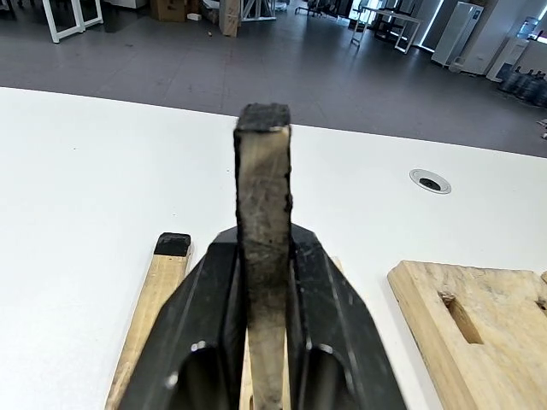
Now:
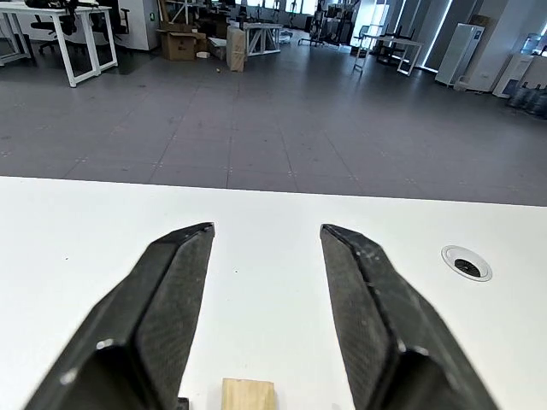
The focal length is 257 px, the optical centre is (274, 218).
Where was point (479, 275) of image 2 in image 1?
[439, 189]
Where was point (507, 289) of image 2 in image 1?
[461, 202]
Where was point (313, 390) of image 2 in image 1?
hidden
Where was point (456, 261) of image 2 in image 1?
[421, 179]
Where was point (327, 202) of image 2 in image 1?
[311, 130]
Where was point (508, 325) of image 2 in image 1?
[458, 223]
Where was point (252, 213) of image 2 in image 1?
hidden
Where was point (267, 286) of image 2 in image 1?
hidden
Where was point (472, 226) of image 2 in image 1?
[440, 159]
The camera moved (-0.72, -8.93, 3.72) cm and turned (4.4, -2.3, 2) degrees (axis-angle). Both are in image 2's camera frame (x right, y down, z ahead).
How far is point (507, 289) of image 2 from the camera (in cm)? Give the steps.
Same point in image 1: (461, 202)
Lens distortion: small
Corrected for the turn = (461, 202) rotated by (-4.4, 2.3, -2) degrees = (476, 215)
Parallax in y = 215 - 289 = -74 px
Pixels from centre = 215 - 218 = -3 px
Depth = (focal length * move down - pixels from centre * move ahead) / parallax = (257 * (-8.93) - (-3) * 3.72) / (-74) = (-2295.01 - (-11.16)) / (-74) = -2283.85 / (-74) = 30.9 cm
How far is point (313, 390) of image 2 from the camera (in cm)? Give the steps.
Same point in image 1: hidden, so can't triangulate
Estimated depth: about 20.0 cm
